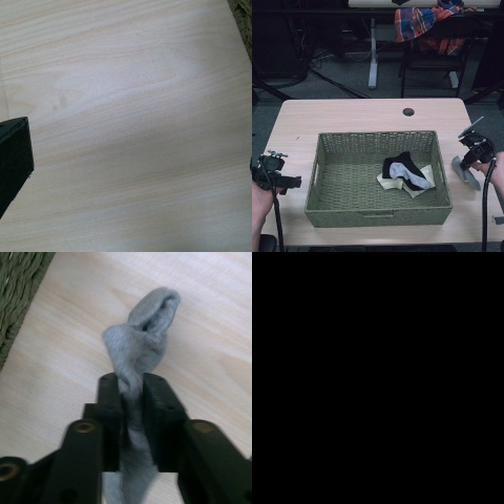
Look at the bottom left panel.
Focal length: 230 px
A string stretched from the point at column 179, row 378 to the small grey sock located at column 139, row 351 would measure 5cm.
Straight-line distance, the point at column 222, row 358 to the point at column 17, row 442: 17cm.
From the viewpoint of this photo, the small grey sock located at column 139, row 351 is 13cm away.
